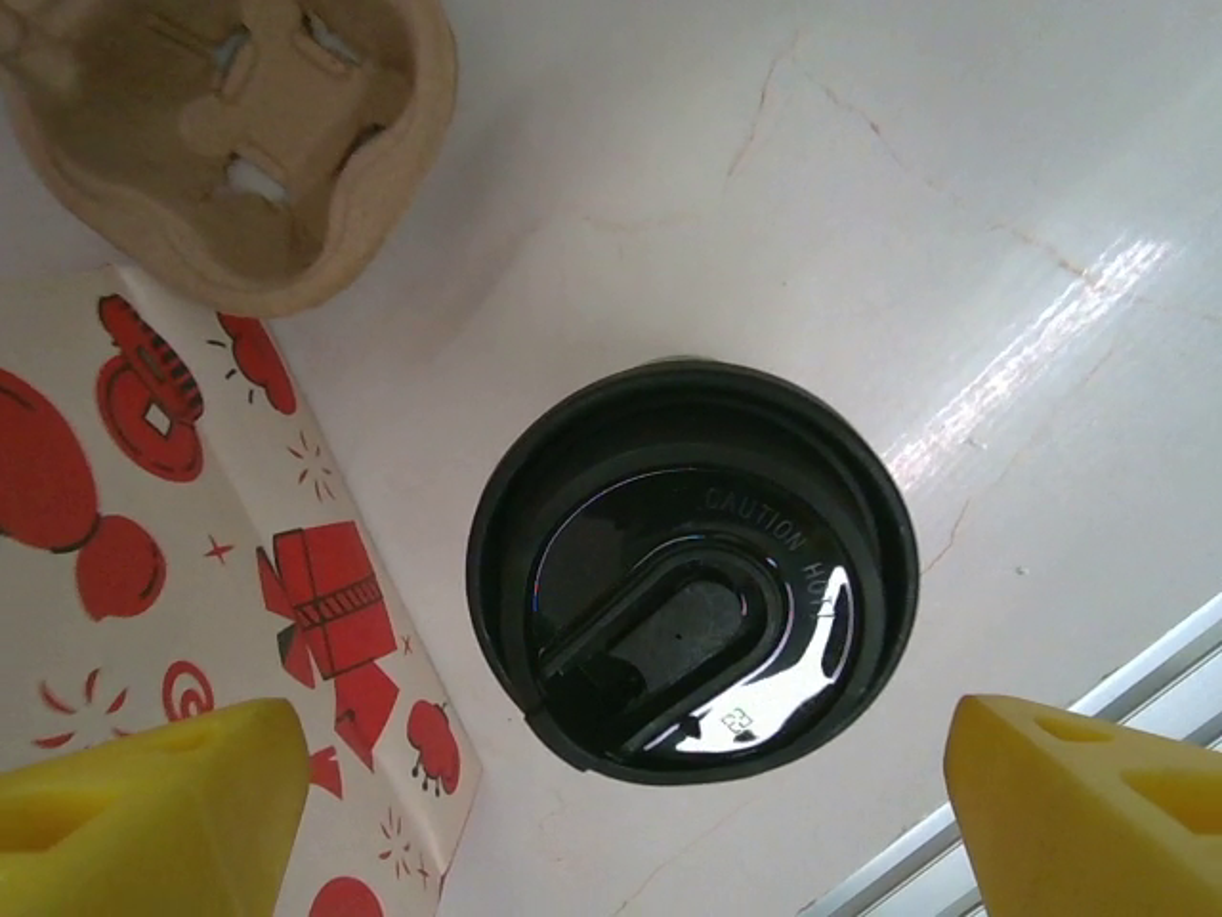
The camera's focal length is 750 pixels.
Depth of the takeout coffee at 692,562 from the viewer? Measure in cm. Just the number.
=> 13.3
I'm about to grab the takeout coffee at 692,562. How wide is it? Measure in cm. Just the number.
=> 8.5
